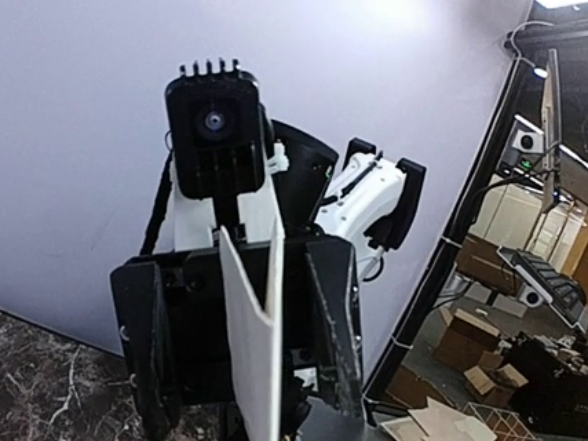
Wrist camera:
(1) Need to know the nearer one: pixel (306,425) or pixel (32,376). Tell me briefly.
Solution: It's pixel (32,376).
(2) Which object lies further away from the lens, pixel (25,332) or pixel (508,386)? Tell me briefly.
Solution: I'd go with pixel (508,386).
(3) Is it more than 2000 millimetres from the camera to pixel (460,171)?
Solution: no
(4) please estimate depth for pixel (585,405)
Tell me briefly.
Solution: The depth is 2970 millimetres.
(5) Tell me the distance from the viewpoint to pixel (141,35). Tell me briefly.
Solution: Roughly 651 millimetres from the viewpoint.
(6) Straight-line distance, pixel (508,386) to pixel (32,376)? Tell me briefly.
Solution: It comes to 3393 millimetres.
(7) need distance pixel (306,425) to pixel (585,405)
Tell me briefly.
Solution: I'd say 3345 millimetres.
